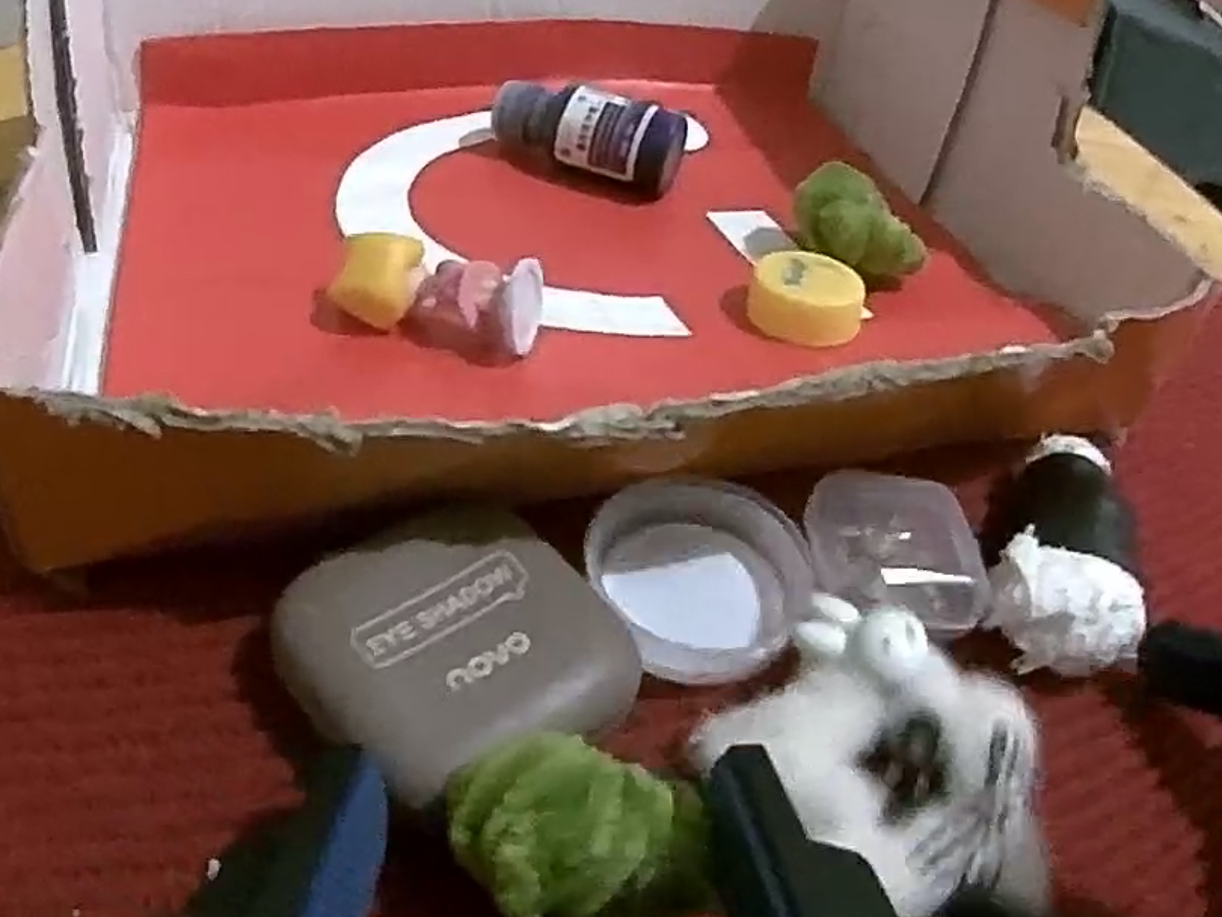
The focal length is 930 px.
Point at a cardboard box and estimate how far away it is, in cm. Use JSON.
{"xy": [543, 471], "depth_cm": 14.9}
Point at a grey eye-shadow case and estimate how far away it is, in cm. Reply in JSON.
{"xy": [453, 658], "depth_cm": 13.4}
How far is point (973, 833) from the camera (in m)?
0.127
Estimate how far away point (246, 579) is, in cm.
16.0
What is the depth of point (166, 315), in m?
0.201
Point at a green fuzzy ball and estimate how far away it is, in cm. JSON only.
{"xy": [575, 839], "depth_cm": 10.7}
